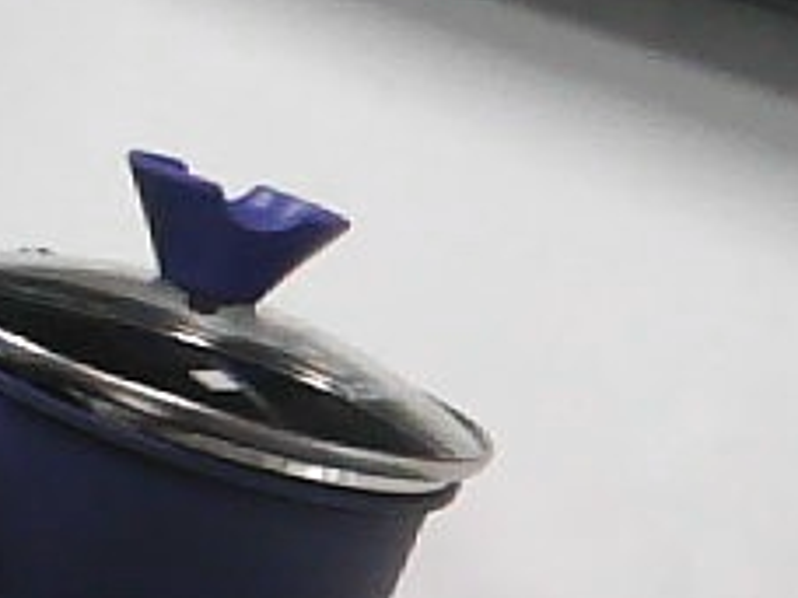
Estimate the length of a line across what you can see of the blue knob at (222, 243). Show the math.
Actual size ≈ 3.2 cm
Opposite edges: (203, 308), (236, 198)
Apparent size = √((236 - 203)² + (308 - 198)²) = 115 px
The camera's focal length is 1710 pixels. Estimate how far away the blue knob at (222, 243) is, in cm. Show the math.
Distance = focal length × actual size / apparent size = 1710 × 3.2 / 115 = 47.6 cm
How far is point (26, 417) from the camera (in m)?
0.387
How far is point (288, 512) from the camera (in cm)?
39.7
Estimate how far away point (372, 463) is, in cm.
40.3
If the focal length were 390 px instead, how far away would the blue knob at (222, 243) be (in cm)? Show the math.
Distance = focal length × actual size / apparent size = 390 × 3.2 / 115 = 10.9 cm
